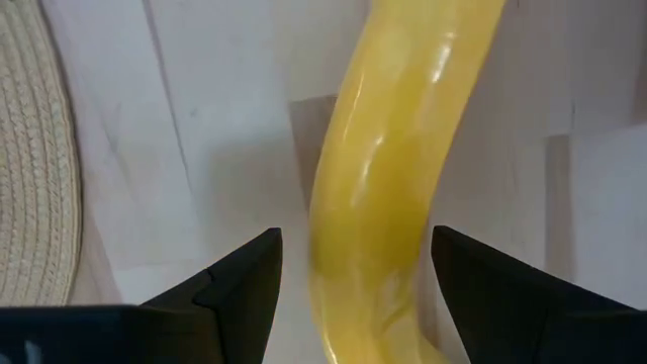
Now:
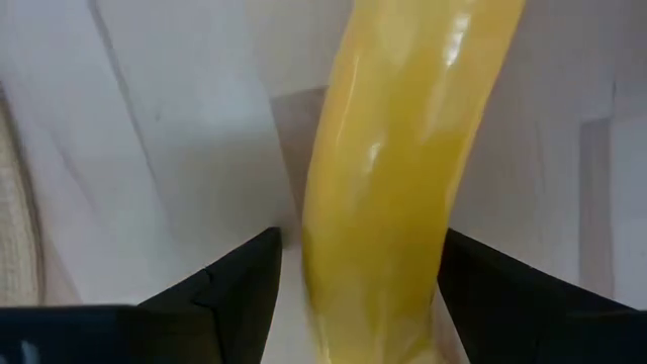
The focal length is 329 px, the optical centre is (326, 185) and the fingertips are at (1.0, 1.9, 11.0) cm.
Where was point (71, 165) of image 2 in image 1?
[117, 149]
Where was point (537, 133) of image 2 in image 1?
[509, 144]
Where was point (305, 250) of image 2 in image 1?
[311, 237]
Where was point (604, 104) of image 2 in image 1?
[564, 124]
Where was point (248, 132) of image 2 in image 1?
[268, 131]
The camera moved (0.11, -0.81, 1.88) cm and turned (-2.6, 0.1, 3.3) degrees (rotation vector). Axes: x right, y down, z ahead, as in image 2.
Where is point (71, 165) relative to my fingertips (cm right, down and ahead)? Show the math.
In image 1: (117, 149)
Lens distortion: small
With the camera's turn undone = (117, 149) rotated by (2.6, -0.1, -3.3) degrees = (113, 146)
Disparity in x = 113 - 71 = 42 px
Pixels from centre = 113 - 326 = -213 px
Depth = (focal length * move right - pixels from centre * move ahead) / disparity = (329 * 0.11 - (-213) * 1.88) / 42 = (36.19 - (-400.44)) / 42 = 436.63 / 42 = 10.4 cm
Right of the camera: about -8.2 cm
Down from the camera: about -0.7 cm
From the fingertips = (right, down, depth) - fingertips = (-8.2, -0.7, 10.4) - (1.0, 1.9, 11.0) = (-9.2, -2.6, -0.6) cm
Between the fingers? no
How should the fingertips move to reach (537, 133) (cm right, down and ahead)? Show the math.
In image 1: (509, 144)
Lens distortion: small
With the camera's turn undone = (509, 144) rotated by (2.6, -0.1, -3.3) degrees = (506, 118)
Disparity in x = 506 - 537 = -31 px
Pixels from centre = 506 - 326 = 180 px
Depth = (focal length * move right - pixels from centre * move ahead) / disparity = (329 * 0.11 - 180 * 1.88) / (-31) = (36.19 - 338.4) / (-31) = -302.21 / (-31) = 9.7 cm
Right of the camera = (x - centre x) * depth / focal length = (537 - 326) * 9.7 / 329 = 6.2 cm
Down from the camera = (y - centre y) * depth / focal length = (133 - 185) * 9.7 / 329 = -1.5 cm
From the fingertips = (right, down, depth) - fingertips = (6.2, -1.5, 9.7) - (1.0, 1.9, 11.0) = (5.2, -3.4, -1.3) cm
Between the fingers? no
